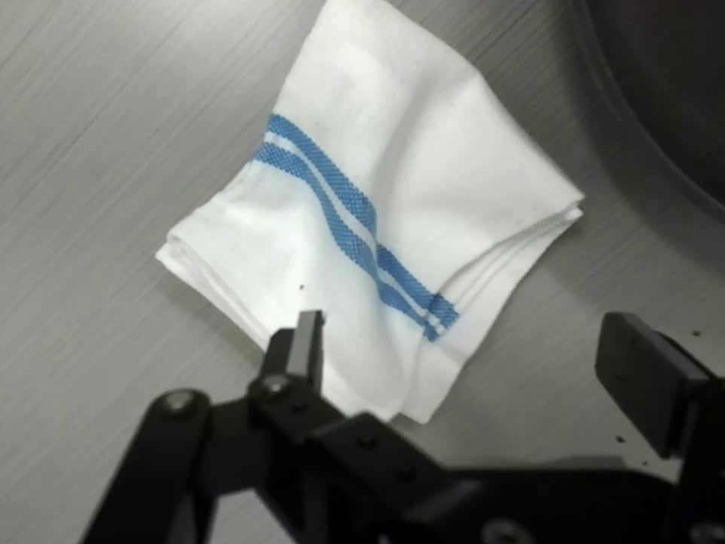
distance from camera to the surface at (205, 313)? 297 millimetres
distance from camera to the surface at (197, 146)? 272 millimetres
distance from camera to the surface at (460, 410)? 308 millimetres
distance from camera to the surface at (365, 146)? 251 millimetres
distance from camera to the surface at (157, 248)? 287 millimetres
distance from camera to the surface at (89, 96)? 266 millimetres
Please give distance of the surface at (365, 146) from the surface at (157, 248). 122 millimetres
